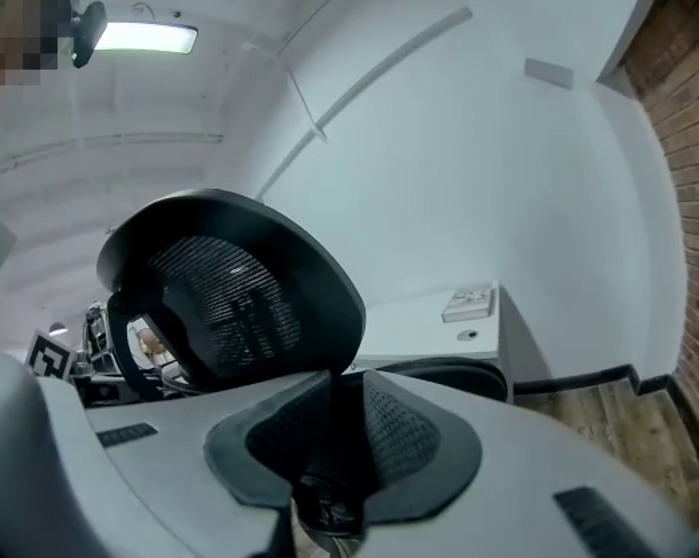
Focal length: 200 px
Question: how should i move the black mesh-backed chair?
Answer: hold it by the solid frame of the backrest and push it slowly.

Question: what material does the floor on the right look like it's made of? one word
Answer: wood

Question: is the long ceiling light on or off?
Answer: switched on

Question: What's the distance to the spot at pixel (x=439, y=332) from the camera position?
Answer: 26.8 inches.

